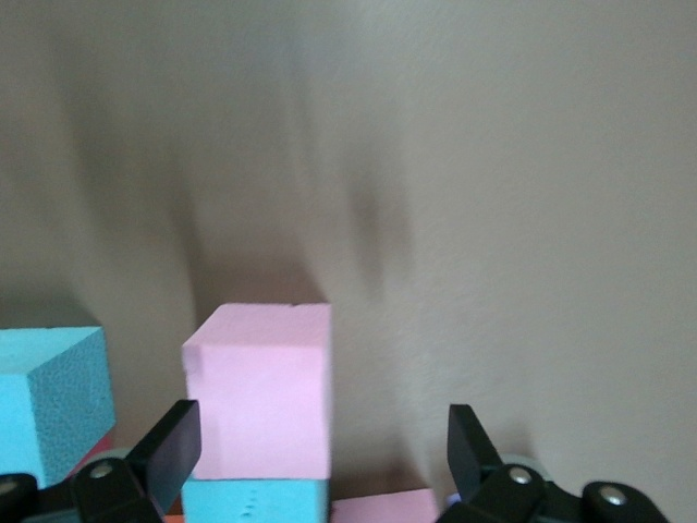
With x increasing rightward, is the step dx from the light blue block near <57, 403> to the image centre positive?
yes

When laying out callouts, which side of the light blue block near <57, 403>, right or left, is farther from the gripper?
left

